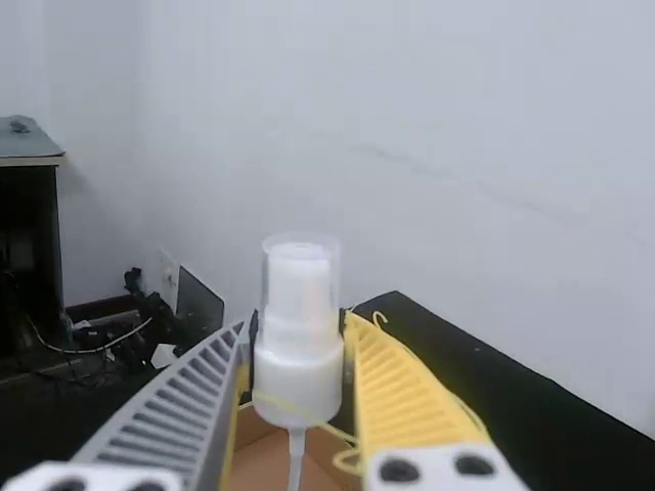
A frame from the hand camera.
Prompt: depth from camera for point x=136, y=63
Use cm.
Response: Approx. 111.8 cm

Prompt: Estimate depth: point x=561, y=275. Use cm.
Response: Approx. 52.6 cm

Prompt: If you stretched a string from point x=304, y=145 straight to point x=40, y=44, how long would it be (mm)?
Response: Approx. 730 mm

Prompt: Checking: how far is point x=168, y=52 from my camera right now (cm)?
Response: Approx. 101.3 cm

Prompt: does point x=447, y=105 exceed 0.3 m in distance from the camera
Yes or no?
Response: Yes

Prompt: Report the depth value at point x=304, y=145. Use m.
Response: Approx. 0.775 m

